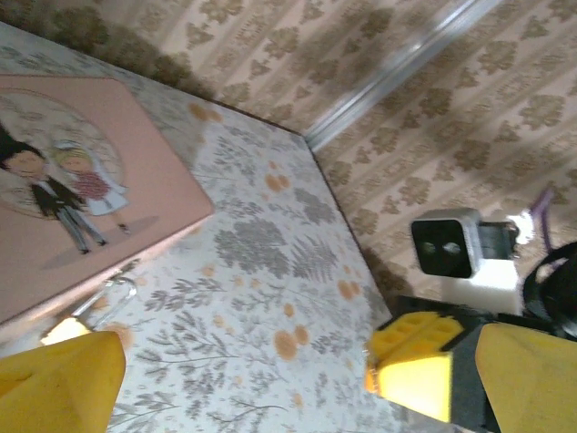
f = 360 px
> Would the padlock at (75, 324) be more than 20 cm from the camera in this shot?
a) No
b) Yes
b
> Would the box at (80, 180) be more than 10 cm from the camera in this shot?
a) No
b) Yes
b
> Would point (511, 163) be more than 120 cm from the camera in this shot?
a) No
b) Yes
a
> Would point (339, 388) be more than 79 cm from the camera in this shot?
a) Yes
b) No
b
> Would point (410, 65) be more than 40 cm from the camera in this shot?
a) No
b) Yes
b
> Would point (490, 152) be more than 100 cm from the camera in this shot?
a) Yes
b) No
b
> Which has more distance from the camera: point (247, 43) or point (71, 108)?
a) point (71, 108)
b) point (247, 43)
b
